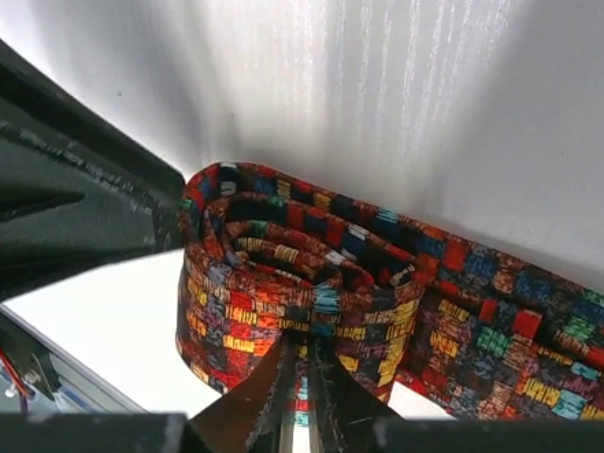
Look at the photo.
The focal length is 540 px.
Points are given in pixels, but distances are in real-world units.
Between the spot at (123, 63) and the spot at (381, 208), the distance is 105 mm.
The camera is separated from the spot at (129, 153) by 176 mm.
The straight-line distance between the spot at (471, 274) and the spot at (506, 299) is 11 mm.
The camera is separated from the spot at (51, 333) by 398 mm.
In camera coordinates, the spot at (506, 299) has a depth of 138 mm.
